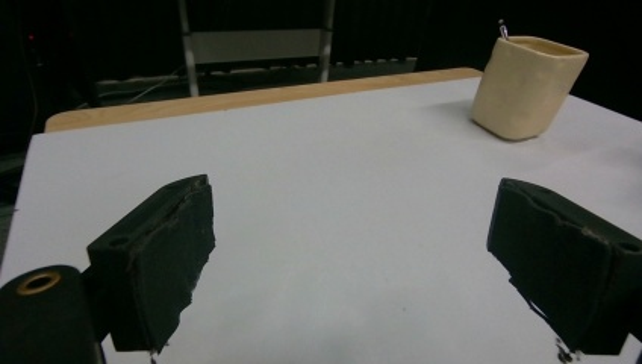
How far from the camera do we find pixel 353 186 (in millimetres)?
316

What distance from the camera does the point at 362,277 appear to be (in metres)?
0.234

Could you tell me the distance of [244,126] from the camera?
0.391 metres

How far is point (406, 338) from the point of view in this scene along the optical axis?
20.0 cm

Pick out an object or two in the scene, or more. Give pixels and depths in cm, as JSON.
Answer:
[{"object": "cup", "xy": [527, 86], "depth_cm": 38.1}]

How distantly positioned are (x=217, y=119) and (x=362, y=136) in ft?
0.583

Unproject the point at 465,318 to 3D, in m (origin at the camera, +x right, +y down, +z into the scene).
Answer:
(0.095, 0.090, 0.214)

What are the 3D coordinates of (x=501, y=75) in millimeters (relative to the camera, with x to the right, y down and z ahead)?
(223, -132, 404)

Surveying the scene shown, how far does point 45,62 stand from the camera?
1.383 meters

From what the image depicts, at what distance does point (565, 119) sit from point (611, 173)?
15.5 cm

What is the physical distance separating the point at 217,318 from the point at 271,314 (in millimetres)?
33

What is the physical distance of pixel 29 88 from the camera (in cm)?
113.0

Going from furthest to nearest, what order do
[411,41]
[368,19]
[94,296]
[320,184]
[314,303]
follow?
[411,41]
[368,19]
[320,184]
[314,303]
[94,296]

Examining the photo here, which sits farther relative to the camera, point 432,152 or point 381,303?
point 432,152

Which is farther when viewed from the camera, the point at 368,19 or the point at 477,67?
the point at 368,19

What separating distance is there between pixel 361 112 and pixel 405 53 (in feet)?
8.179

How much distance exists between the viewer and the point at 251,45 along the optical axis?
1.696 m

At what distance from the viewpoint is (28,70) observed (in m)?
1.093
